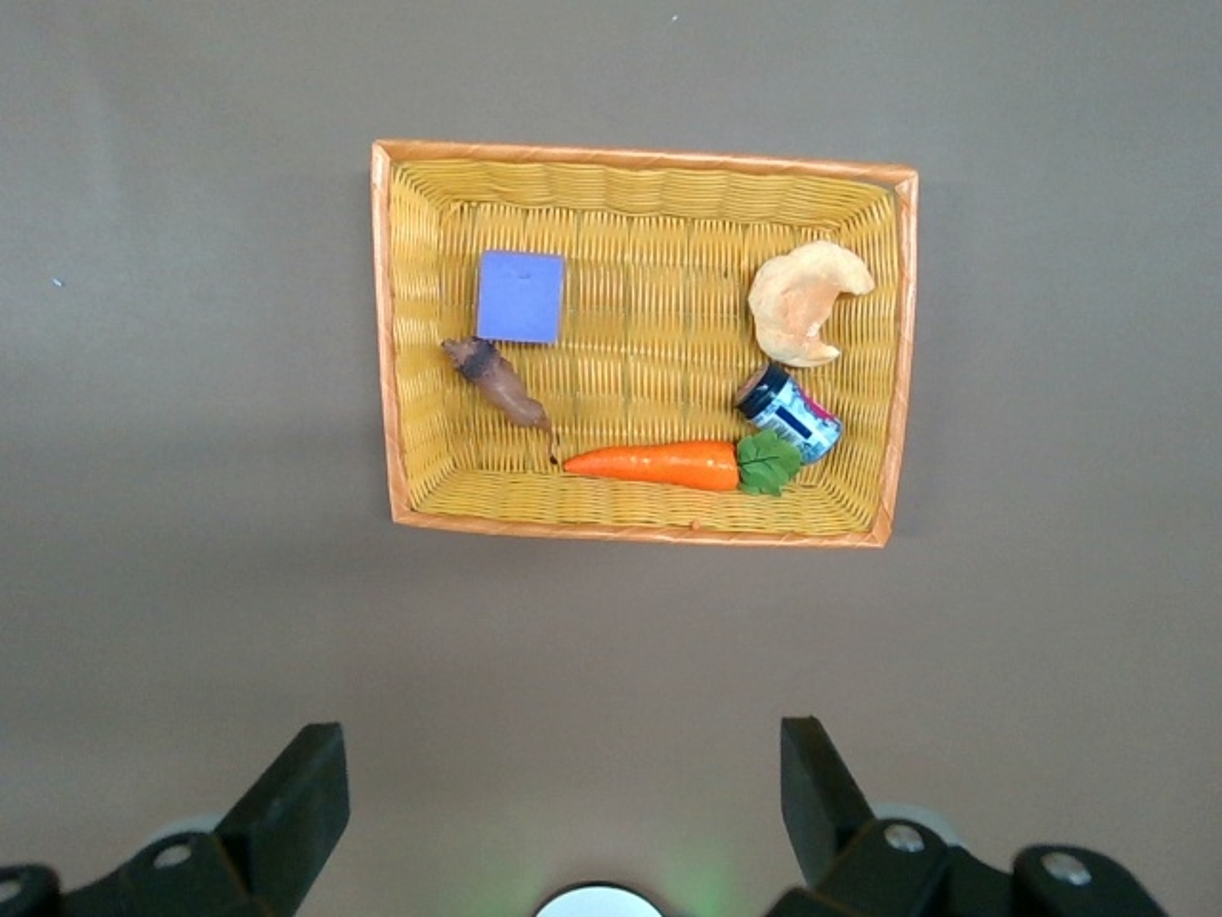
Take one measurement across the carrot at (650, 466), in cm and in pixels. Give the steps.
True size ≈ 14.2 cm
Edge pixels: (564, 466), (737, 466)
Apparent size = 737 - 564 = 173 px
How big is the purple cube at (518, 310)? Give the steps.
True size ≈ 6.3 cm
Edge pixels: (516, 341), (523, 254)
Apparent size = √((523 - 516)² + (341 - 254)²) = 87 px
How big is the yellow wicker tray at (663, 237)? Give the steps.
True size ≈ 39.3 cm
Edge pixels: (378, 334), (910, 358)
Apparent size = √((910 - 378)² + (358 - 334)²) = 533 px
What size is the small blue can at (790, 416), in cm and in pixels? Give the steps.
True size ≈ 8.3 cm
Edge pixels: (749, 378), (827, 451)
Apparent size = √((827 - 749)² + (451 - 378)²) = 107 px
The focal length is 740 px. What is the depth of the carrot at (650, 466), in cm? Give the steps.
Distance = focal length × true size / apparent size = 740 × 14.2 / 173 = 60.7 cm
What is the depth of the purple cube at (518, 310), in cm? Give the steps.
Distance = focal length × true size / apparent size = 740 × 6.3 / 87 = 53.6 cm
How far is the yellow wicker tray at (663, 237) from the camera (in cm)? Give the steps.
Distance = focal length × true size / apparent size = 740 × 39.3 / 533 = 54.6 cm
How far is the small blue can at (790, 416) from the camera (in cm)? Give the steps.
Distance = focal length × true size / apparent size = 740 × 8.3 / 107 = 57.4 cm
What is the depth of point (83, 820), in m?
0.694
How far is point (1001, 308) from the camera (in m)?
0.605
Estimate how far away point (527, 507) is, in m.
0.591
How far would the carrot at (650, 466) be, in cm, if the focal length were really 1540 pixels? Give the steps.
Distance = focal length × true size / apparent size = 1540 × 14.2 / 173 = 126.4 cm
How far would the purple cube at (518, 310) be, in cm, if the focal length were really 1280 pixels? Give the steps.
Distance = focal length × true size / apparent size = 1280 × 6.3 / 87 = 92.7 cm
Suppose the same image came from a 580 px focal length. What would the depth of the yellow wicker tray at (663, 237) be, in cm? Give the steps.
Distance = focal length × true size / apparent size = 580 × 39.3 / 533 = 42.8 cm
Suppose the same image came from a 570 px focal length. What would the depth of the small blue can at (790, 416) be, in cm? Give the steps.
Distance = focal length × true size / apparent size = 570 × 8.3 / 107 = 44.2 cm
